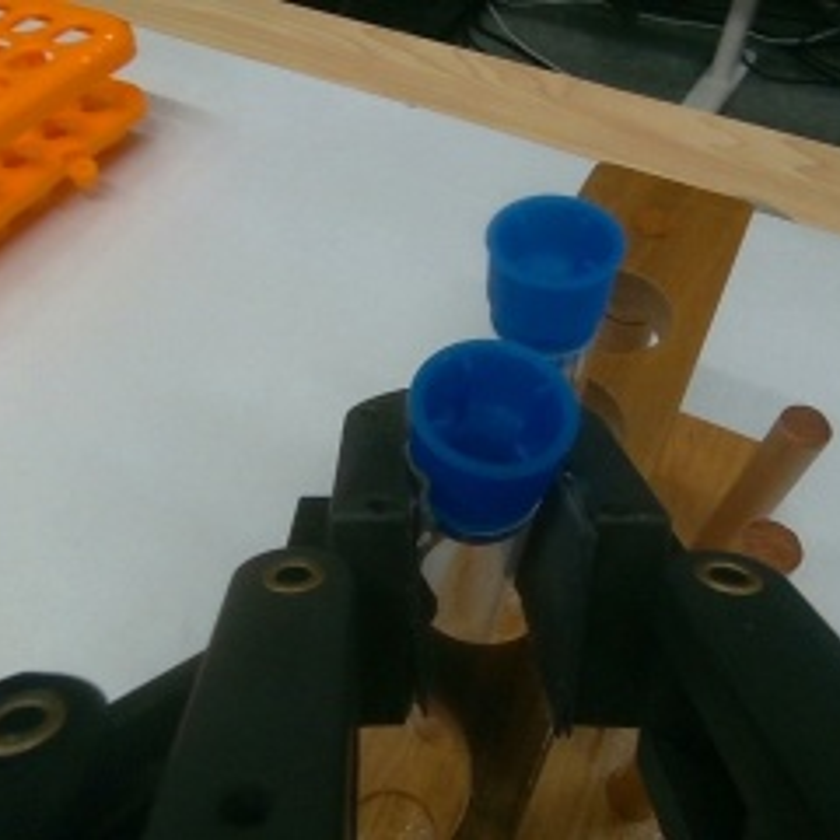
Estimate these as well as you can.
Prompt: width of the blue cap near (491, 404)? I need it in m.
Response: 0.017m, roughly.

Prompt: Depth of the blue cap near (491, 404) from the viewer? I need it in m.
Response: Around 0.083m.

